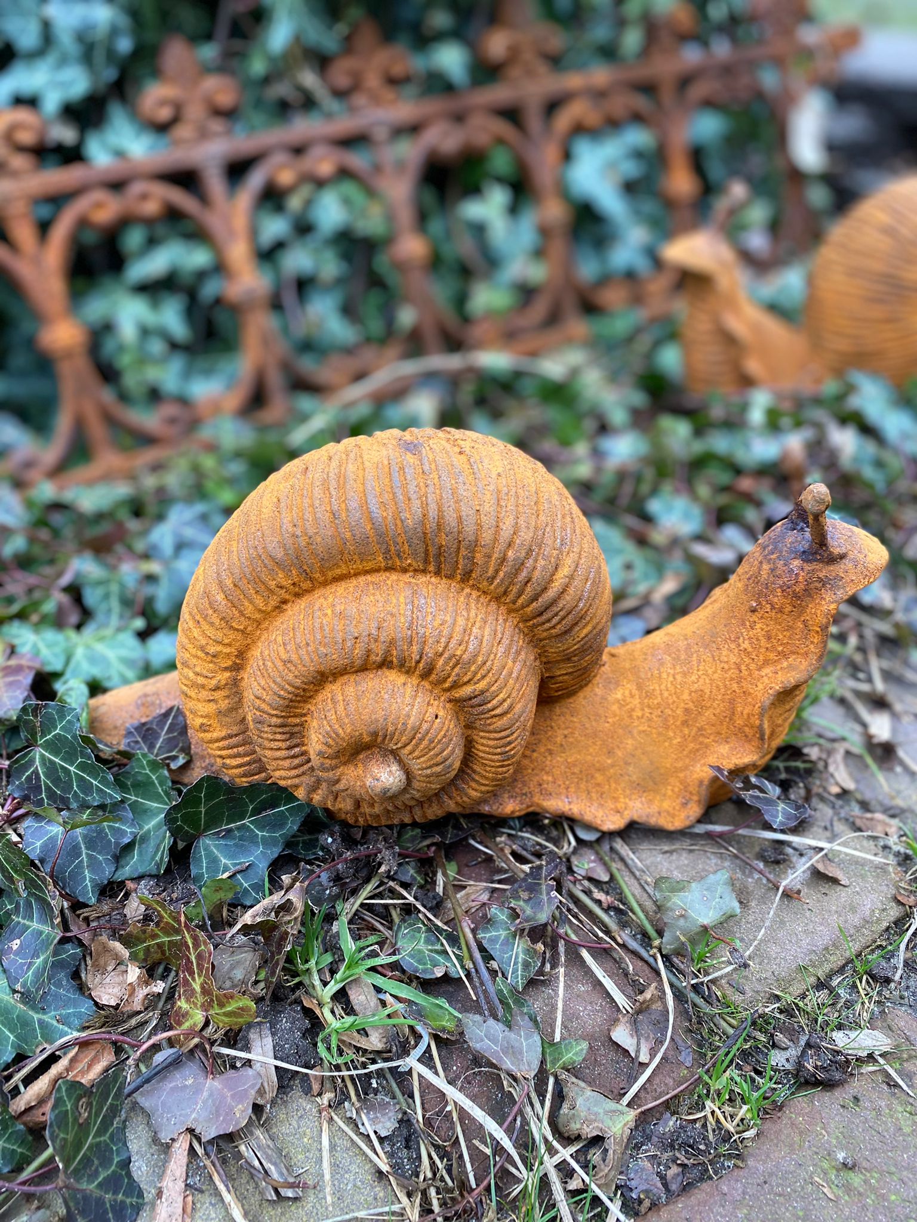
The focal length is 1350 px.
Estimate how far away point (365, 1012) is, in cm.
47.2
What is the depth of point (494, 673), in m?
0.46
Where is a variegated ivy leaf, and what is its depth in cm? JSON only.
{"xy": [235, 830], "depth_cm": 49.9}
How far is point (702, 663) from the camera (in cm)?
50.1
